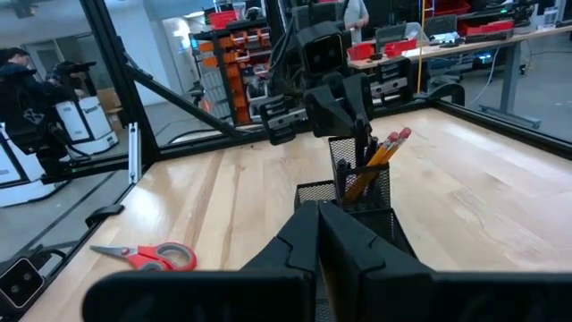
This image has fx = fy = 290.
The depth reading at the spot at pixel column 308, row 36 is 33 centimetres.
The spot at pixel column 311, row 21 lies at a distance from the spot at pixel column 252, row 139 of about 39 centimetres.
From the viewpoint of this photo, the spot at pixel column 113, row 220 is 48 centimetres away.
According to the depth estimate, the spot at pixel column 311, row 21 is 37 centimetres from the camera.
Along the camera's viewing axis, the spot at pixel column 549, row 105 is 264 centimetres out.
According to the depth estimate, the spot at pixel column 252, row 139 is 72 centimetres from the camera.
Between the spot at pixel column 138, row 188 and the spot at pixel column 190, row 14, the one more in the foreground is the spot at pixel column 138, row 188.
